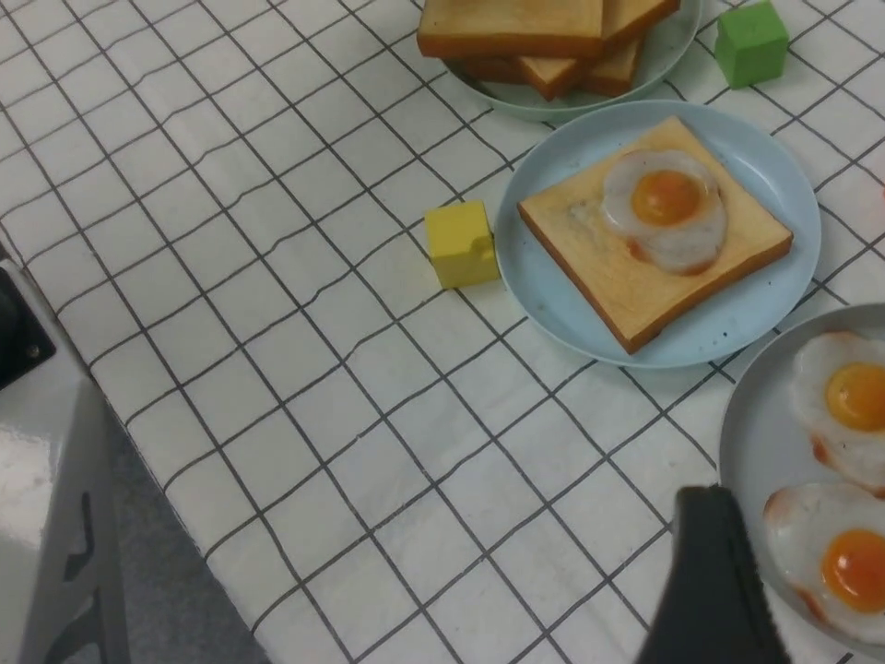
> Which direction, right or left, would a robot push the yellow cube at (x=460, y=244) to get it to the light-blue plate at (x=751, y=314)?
right
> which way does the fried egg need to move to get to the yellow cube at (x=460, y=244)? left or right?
left
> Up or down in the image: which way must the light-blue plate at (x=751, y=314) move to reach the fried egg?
up
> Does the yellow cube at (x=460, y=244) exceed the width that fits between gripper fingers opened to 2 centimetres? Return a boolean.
True
